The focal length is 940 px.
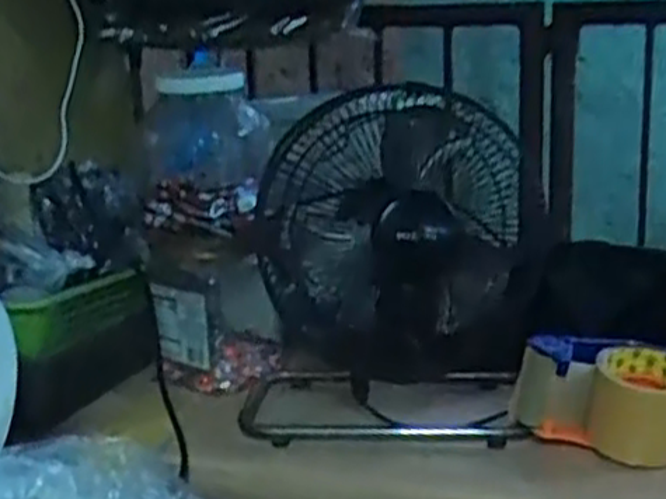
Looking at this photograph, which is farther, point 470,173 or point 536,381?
point 470,173

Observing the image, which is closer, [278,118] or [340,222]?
[340,222]

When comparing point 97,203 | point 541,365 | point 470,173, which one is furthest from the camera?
point 97,203

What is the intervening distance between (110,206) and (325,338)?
290 millimetres

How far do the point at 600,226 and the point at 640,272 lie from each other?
5.708 ft

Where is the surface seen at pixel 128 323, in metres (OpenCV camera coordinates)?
(-0.246, 0.088, 1.146)

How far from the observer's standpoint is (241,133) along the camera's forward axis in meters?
1.024

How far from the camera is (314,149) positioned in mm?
963

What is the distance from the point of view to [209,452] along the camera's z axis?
0.897 metres

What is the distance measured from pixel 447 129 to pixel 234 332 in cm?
38.3

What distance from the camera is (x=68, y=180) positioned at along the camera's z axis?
1.068 m

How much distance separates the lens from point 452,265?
0.877m

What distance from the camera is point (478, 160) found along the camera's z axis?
3.102 feet

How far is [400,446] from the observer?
880 mm

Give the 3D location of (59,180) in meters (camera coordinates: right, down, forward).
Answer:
(-0.305, -0.077, 1.067)

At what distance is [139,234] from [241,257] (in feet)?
0.437

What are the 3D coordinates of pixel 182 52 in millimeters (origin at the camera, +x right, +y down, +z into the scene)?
(-205, -269, 1300)

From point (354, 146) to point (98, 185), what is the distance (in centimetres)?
32.6

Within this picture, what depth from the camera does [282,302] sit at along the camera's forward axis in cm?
87.8

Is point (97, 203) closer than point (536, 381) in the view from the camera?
No

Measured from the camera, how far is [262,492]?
0.838 m

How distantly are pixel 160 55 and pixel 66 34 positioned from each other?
0.241m

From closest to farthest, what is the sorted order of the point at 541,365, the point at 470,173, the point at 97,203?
the point at 541,365, the point at 470,173, the point at 97,203
